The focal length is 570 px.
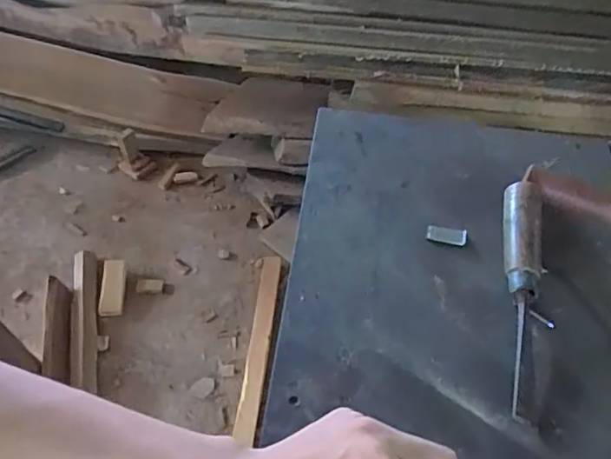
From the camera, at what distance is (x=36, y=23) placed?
1659 millimetres

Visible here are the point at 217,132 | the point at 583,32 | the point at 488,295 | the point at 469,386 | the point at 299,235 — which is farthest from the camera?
the point at 217,132

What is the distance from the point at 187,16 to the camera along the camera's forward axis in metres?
1.431

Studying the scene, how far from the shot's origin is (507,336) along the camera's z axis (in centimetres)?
45.6

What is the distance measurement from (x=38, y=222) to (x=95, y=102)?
0.365 meters

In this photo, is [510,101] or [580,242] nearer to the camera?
[580,242]

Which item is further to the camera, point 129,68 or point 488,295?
point 129,68

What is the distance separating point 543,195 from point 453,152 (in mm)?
102

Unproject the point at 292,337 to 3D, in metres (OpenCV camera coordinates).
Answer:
(-0.010, 0.087, 0.459)

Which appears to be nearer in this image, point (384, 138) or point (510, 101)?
point (384, 138)

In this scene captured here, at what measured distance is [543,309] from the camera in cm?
47.4

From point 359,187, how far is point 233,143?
3.088 ft

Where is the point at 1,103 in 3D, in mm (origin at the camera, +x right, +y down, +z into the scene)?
(-818, -337, 1533)

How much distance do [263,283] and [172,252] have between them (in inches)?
9.42

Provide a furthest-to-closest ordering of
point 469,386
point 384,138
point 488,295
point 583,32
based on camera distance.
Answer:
point 583,32 → point 384,138 → point 488,295 → point 469,386

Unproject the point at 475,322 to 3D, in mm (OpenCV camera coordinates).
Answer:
(139, 77, 469)

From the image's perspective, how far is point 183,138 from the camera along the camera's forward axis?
5.029 feet

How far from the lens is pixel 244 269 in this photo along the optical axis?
53.27 inches

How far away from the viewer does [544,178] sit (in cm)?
54.1

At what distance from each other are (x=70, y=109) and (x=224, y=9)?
0.493 meters

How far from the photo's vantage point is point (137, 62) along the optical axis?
5.406ft

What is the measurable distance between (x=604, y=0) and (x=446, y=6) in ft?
1.084

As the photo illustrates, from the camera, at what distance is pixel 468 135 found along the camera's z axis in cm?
60.3
